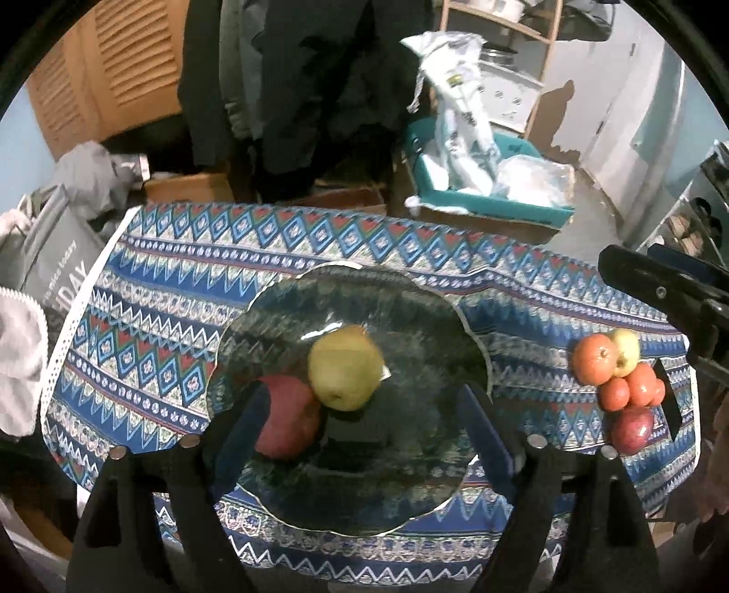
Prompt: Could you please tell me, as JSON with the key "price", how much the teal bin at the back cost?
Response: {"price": "can't tell from the photo"}

Prompt: Along the viewing direction, how far away is the spot at <237, 217>?
Response: 33.5cm

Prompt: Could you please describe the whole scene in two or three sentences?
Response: A table with a blue patterned cloth holds a large dark plate with a red and a yellowish fruit on it, and more fruit in red, orange and yellow-green sits to the right. Dark gripper fingers reach in from the bottom of the view. Behind the table are hanging dark clothes, a teal bin with plastic bags in it, and a shelf.

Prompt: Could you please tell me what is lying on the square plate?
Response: The plate is round; two fruits are on it.

